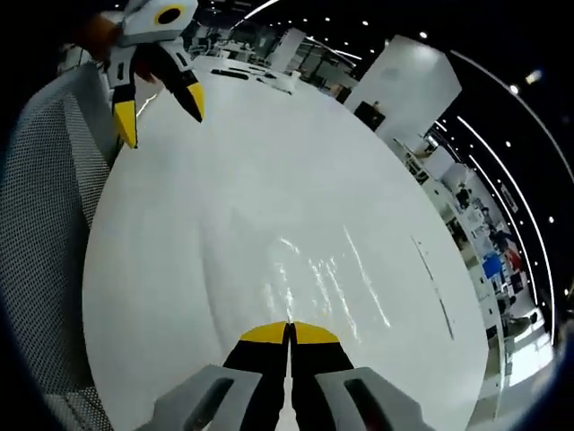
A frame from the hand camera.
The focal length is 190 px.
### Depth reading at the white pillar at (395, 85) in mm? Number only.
1653

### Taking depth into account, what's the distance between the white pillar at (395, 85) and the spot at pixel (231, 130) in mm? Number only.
2645

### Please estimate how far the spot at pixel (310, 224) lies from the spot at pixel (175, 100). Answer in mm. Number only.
401

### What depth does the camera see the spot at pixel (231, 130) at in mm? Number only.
304

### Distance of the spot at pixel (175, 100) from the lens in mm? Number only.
293

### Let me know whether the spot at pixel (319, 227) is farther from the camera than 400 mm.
no

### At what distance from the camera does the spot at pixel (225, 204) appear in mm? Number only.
207

